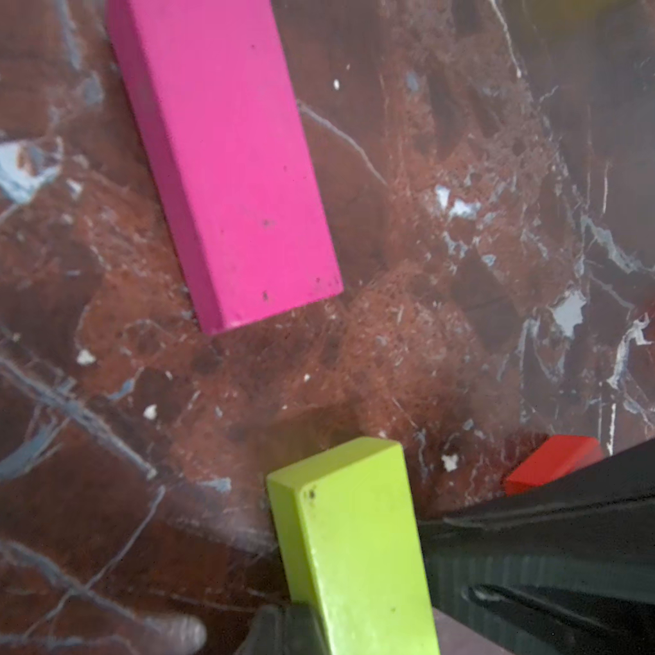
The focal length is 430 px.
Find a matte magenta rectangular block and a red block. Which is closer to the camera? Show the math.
Matte magenta rectangular block: at (200, 51), depth ≈ 7.7 cm
Red block: at (567, 452), depth ≈ 13.8 cm
Compare the depths: 7.7 < 13.8
Answer: matte magenta rectangular block
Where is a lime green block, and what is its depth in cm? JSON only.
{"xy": [341, 497], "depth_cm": 9.0}
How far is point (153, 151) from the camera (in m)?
0.081
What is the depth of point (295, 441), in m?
0.102
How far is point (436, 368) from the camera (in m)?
0.125
